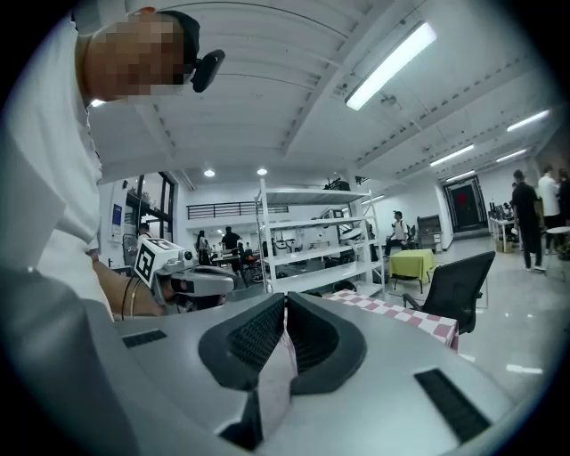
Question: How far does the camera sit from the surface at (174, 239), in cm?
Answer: It's 523.9 centimeters away.

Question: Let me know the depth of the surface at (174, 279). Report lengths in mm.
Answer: The surface at (174, 279) sits about 171 millimeters away.

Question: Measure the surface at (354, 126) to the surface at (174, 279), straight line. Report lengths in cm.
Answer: Looks like 274.1 centimeters.

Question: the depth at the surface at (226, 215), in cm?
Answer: The surface at (226, 215) sits about 701.7 centimeters away.

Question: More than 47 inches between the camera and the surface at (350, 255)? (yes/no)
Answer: Yes

